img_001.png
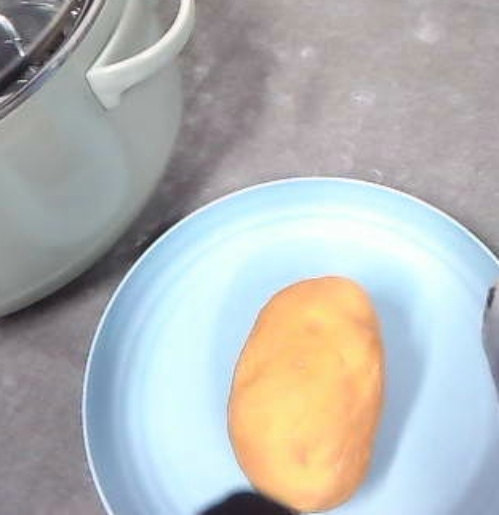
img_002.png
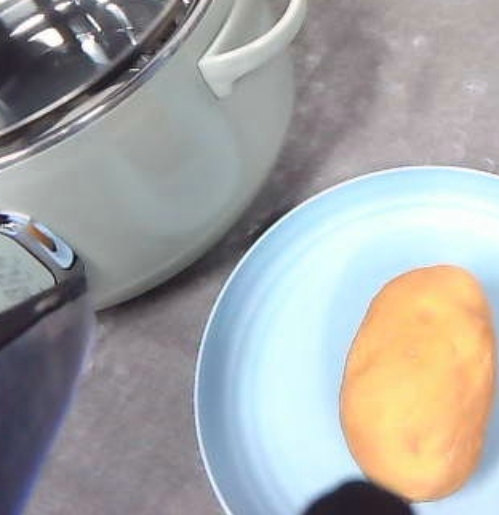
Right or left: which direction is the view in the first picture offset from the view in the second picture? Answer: Right
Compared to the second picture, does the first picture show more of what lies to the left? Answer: No
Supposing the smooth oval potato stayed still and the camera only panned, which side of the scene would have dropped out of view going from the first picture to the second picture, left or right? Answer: Right
